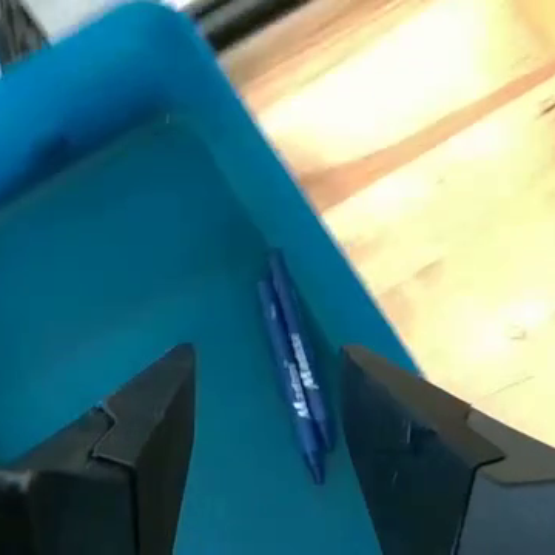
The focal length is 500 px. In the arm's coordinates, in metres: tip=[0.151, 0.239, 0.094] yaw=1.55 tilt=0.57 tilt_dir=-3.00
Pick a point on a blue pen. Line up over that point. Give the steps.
Blue pen: pixel (285, 369)
Where the gripper would land: (280, 379)
Error right in the picture ≈ 0.002 m
Error up in the picture ≈ 0.004 m
Picture right, in the arm's axes = (cos(yaw), sin(yaw)) = (cos(1.55), sin(1.55)) = (0.021, 1.000)
Picture up, in the arm's axes = (-sin(yaw), cos(yaw)) = (-1.000, 0.021)
Move = error right × picture right + error up × picture up = 0.002 × (0.021, 1.000) + 0.004 × (-1.000, 0.021) = (-0.004, 0.002) m
Goal = tip + move = (0.151, 0.239) + (-0.004, 0.002) = (0.147, 0.241) m
Length of the move = √((-0.004)² + 0.002²) = 0.004 m
Lined up already (within 0.02 m)? 0.004 < 0.02, so yes
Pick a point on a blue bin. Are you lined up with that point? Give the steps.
Blue bin: pixel (36, 245)
Where the gripper would land: (280, 379)
Error right in the picture ≈ -0.112 m
Error up in the picture ≈ 0.062 m
Picture right, in the arm's axes = (cos(yaw), sin(yaw)) = (cos(1.55), sin(1.55)) = (0.021, 1.000)
Picture up, in the arm's axes = (-sin(yaw), cos(yaw)) = (-1.000, 0.021)
Move = error right × picture right + error up × picture up = -0.112 × (0.021, 1.000) + 0.062 × (-1.000, 0.021) = (-0.064, -0.111) m
Goal = tip + move = (0.151, 0.239) + (-0.064, -0.111) = (0.087, 0.128) m
Length of the move = √((-0.064)² + (-0.111)²) = 0.128 m
Lined up (within 0.02 m)? 0.128 ≥ 0.02, so no
